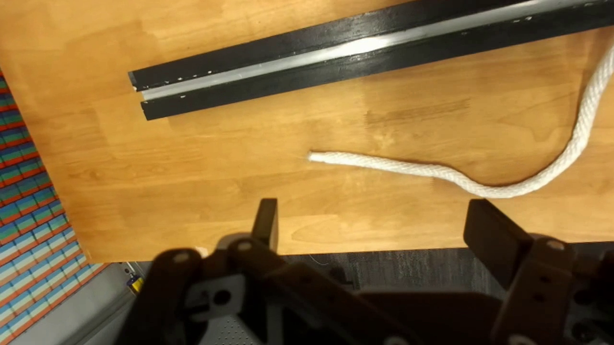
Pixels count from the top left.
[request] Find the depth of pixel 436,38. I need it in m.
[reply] 0.384 meters
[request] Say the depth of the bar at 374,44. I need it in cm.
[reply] 39.9 centimeters
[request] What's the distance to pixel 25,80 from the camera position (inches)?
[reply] 22.3 inches
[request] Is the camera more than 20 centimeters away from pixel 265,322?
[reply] No
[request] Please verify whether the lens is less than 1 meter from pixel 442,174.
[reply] Yes
